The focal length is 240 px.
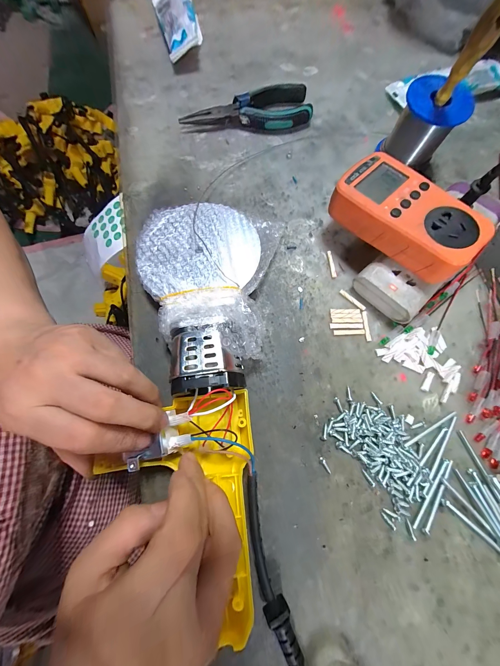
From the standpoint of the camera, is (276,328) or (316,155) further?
(316,155)

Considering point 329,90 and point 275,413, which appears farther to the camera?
point 329,90

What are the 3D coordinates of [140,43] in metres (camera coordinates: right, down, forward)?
(-0.153, -0.406, 0.335)

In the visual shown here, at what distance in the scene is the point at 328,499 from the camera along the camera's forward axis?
0.198 m

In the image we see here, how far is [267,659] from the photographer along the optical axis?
17.2cm

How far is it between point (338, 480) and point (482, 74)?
0.528 meters

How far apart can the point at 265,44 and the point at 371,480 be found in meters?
0.558

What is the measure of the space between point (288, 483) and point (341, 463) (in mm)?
49

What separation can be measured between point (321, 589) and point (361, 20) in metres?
0.718

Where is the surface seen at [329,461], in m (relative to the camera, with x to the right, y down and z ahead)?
(0.068, 0.111, 0.206)

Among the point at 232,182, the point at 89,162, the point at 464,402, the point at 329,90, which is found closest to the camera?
the point at 464,402

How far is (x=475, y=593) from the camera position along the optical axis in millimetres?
184

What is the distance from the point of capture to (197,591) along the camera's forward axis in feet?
0.391

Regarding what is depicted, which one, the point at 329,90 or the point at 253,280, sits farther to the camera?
the point at 329,90

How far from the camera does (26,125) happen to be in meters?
0.881

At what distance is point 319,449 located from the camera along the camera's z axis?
0.208 meters

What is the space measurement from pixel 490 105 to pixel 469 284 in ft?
0.959

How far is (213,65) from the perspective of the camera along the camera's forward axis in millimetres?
314

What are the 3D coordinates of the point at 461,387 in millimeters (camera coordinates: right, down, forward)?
(199, 52, 226)

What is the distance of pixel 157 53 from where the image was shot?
12.74 inches

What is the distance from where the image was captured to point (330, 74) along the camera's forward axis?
0.333 meters

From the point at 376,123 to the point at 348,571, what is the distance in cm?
48.6

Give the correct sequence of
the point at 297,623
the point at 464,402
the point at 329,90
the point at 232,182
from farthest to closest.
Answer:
1. the point at 329,90
2. the point at 232,182
3. the point at 464,402
4. the point at 297,623
